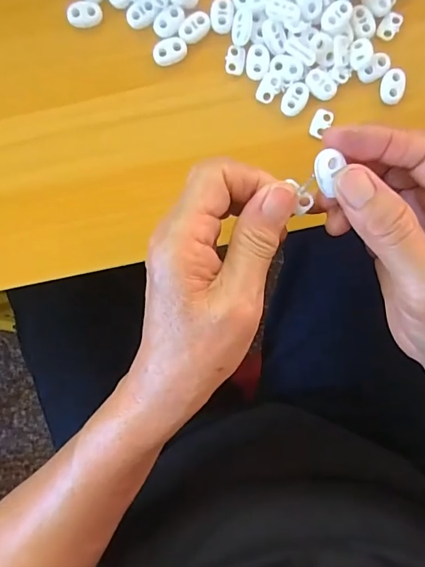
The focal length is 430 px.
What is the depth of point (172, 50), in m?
0.285
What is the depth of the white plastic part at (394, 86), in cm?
29.0
